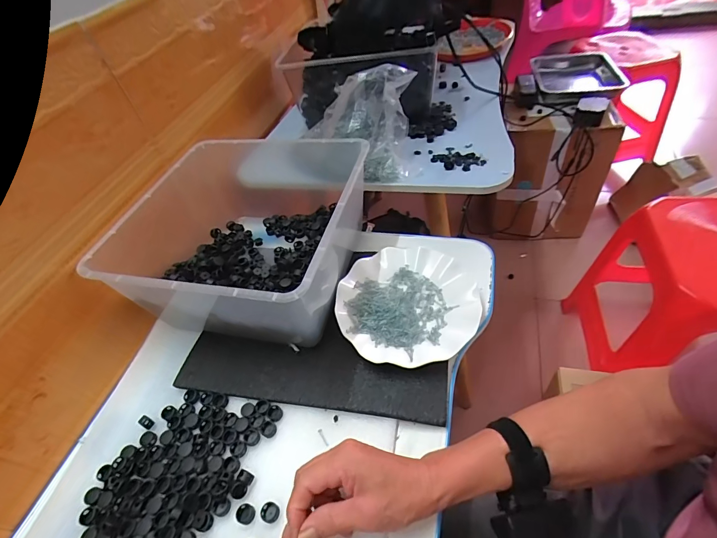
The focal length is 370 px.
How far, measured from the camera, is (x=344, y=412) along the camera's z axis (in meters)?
0.427

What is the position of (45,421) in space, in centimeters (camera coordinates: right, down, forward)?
(-36.2, 17.6, 42.9)

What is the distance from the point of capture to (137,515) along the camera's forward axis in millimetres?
382

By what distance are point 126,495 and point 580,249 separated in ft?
4.945

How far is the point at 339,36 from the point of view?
2.747 ft

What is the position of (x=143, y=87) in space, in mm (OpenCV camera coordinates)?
(-299, -252, 515)

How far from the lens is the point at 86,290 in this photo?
1.521 ft

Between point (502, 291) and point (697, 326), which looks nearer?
point (697, 326)

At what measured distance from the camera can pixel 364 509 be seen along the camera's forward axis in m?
0.304

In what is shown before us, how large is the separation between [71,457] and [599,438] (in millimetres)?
582

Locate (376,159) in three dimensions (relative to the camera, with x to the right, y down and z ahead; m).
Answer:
(0.030, -0.181, 0.612)

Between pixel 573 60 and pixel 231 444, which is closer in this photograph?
pixel 231 444

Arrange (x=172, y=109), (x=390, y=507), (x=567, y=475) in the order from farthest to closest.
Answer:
(x=172, y=109), (x=567, y=475), (x=390, y=507)

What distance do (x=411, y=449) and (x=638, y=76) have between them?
4.724 feet

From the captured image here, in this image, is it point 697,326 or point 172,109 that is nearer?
point 172,109

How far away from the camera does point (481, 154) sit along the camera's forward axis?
0.616 meters

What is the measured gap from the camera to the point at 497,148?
62.7 cm

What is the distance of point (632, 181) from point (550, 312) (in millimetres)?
633

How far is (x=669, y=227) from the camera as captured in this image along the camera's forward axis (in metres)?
0.799

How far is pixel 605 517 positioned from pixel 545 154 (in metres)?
1.049

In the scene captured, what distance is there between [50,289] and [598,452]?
597 mm

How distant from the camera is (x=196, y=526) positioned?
0.369 metres

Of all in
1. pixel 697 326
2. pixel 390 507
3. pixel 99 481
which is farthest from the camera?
pixel 697 326
